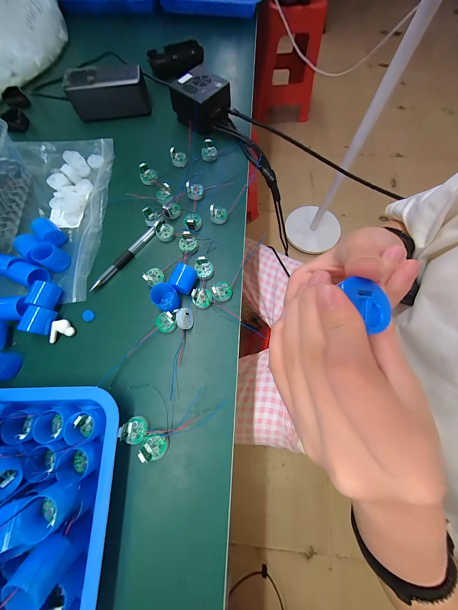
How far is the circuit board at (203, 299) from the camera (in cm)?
27.0
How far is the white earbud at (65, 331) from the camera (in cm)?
25.6
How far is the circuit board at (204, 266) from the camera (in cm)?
28.0
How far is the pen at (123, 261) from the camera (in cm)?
29.1
